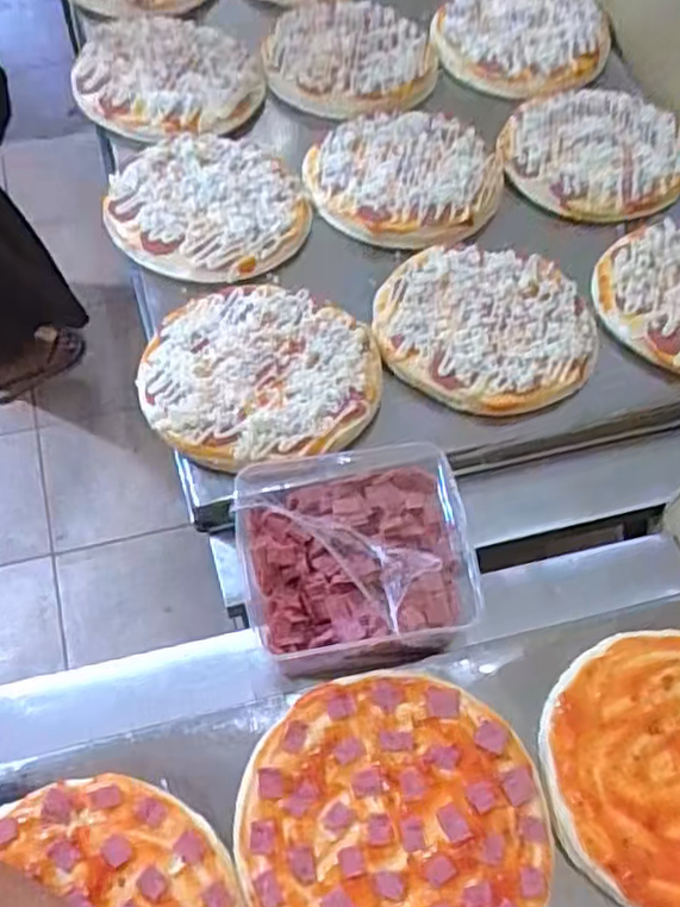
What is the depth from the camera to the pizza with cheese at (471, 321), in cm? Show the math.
Edge pixels: (371, 328), (598, 329)
Physical size parallel to the image plane: about 20.5 cm
Size in pixels = sqrt((598 - 371)^2 + (329 - 328)^2) = 227 px
Focal length: about 800 px
Depth = focal length * physical size / size in pixels = 800 * 20.5 / 227 = 72.2 cm
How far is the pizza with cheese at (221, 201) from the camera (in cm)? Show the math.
Edge pixels: (102, 209), (313, 211)
Physical size parallel to the image plane: about 20.8 cm
Size in pixels = sqrt((313 - 102)^2 + (211 - 209)^2) = 211 px
Depth = focal length * physical size / size in pixels = 800 * 20.8 / 211 = 78.9 cm
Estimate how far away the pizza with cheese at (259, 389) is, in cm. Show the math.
Edge pixels: (136, 378), (382, 378)
Physical size parallel to the image plane: about 21.1 cm
Size in pixels = 382 - 136 = 246 px
Depth = focal length * physical size / size in pixels = 800 * 21.1 / 246 = 68.6 cm
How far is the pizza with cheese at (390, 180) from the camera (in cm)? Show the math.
Edge pixels: (302, 180), (503, 180)
Physical size parallel to the image plane: about 20.8 cm
Size in pixels = 503 - 302 = 201 px
Depth = focal length * physical size / size in pixels = 800 * 20.8 / 201 = 82.8 cm
